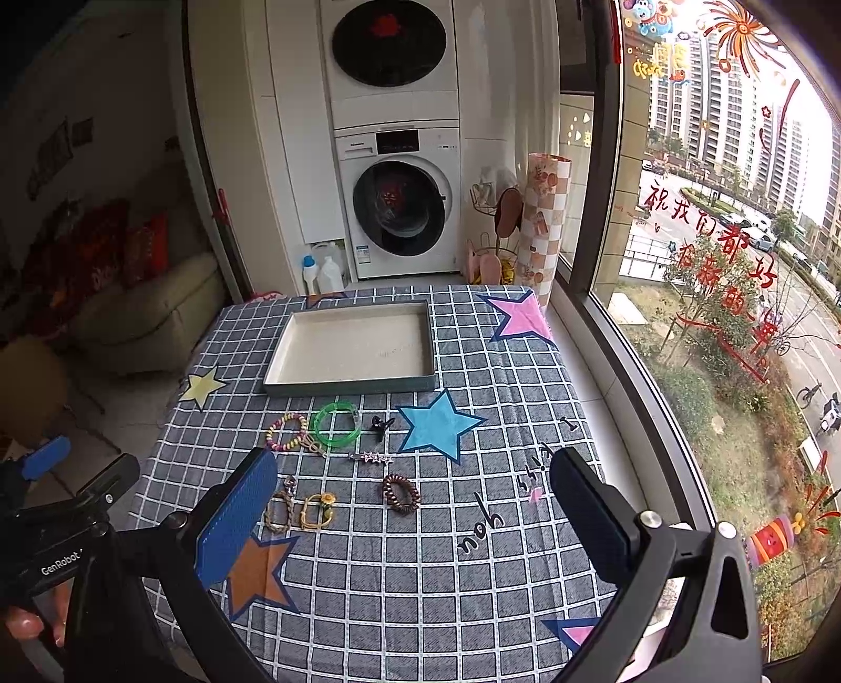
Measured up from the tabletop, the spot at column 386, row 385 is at 19 mm.
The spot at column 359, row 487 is 0 mm above the tabletop.
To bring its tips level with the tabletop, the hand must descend 291 mm.
